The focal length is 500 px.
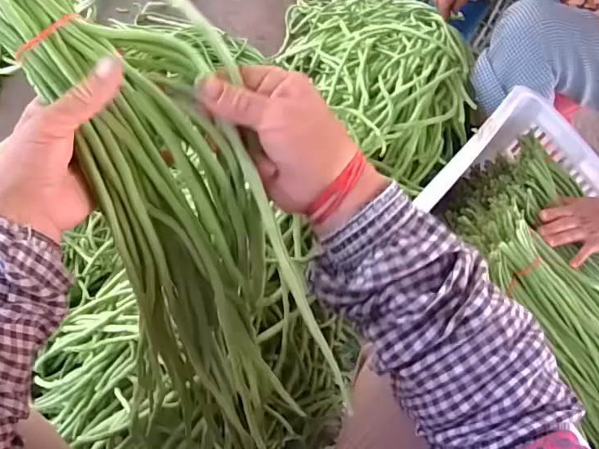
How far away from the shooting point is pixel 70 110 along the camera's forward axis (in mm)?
250

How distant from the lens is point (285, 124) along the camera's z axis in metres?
0.29

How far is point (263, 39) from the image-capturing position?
1086mm

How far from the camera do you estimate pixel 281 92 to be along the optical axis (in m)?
0.31

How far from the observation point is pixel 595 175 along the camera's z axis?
2.333 feet

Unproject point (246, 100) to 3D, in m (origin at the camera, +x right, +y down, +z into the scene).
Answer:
(-0.029, -0.073, 0.289)

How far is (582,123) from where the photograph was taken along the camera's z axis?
1.32 m

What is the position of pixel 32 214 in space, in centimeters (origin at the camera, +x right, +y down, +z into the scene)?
(-14.9, -0.7, 25.4)

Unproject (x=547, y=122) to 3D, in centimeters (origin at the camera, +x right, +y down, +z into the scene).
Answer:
(40.9, -16.5, 72.6)

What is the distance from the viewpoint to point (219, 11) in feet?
3.46

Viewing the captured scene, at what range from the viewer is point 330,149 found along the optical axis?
0.973 ft

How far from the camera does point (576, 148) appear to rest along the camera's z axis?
0.72 m
